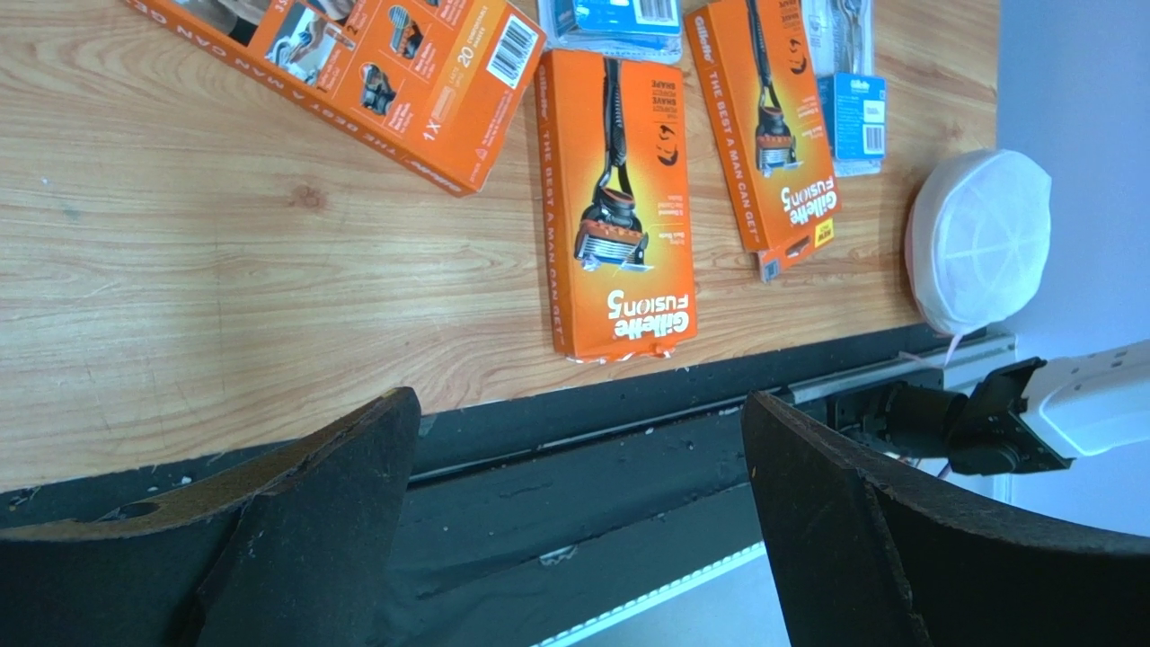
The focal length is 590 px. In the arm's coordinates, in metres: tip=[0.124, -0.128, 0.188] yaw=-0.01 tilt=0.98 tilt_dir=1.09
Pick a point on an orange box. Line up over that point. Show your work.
Orange box: at (613, 128)
Where the gripper would land: (384, 350)
Offset right in the picture: about 0.127 m
Offset up in the picture: about 0.128 m
Picture right, in the arm's axes = (cos(yaw), sin(yaw)) = (cos(-0.01), sin(-0.01)) = (1.000, -0.010)
Picture up, in the arm's axes = (-sin(yaw), cos(yaw)) = (0.010, 1.000)
Move = offset right * picture right + offset up * picture up = 0.127 * (1.000, -0.010) + 0.128 * (0.010, 1.000) = (0.128, 0.127) m
Target = tip + move = (0.124, -0.128) + (0.128, 0.127) = (0.252, -0.001) m
Length of the move = sqrt(0.128^2 + 0.127^2) = 0.180 m
Already lined up (within 0.02 m)? 0.180 >= 0.02, so no
